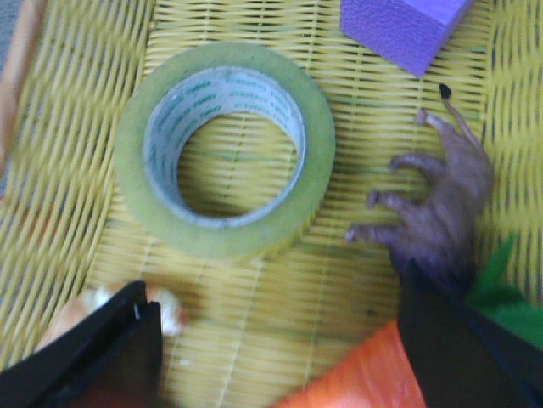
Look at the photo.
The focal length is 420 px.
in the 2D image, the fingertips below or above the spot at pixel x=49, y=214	below
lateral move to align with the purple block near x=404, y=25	right by 7 cm
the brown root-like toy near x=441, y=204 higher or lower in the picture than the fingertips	higher
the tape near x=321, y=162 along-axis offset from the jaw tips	10 cm
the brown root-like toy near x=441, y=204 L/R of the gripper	right
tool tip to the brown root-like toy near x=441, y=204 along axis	10 cm
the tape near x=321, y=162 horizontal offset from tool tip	right by 2 cm
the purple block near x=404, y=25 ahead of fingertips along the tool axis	14 cm
